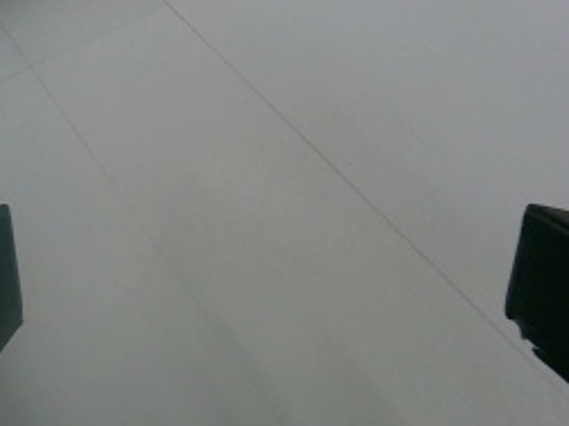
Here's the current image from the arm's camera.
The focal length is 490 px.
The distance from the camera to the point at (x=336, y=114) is 260mm.
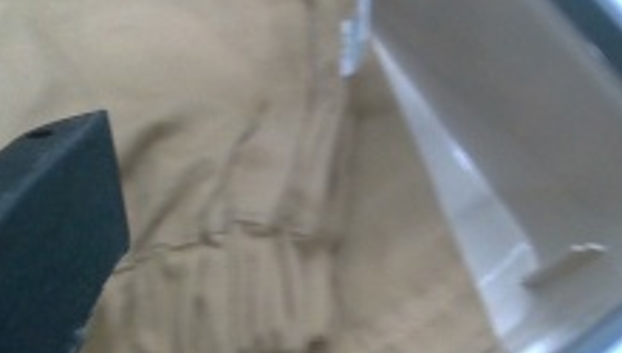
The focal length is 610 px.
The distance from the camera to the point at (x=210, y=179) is 170mm.
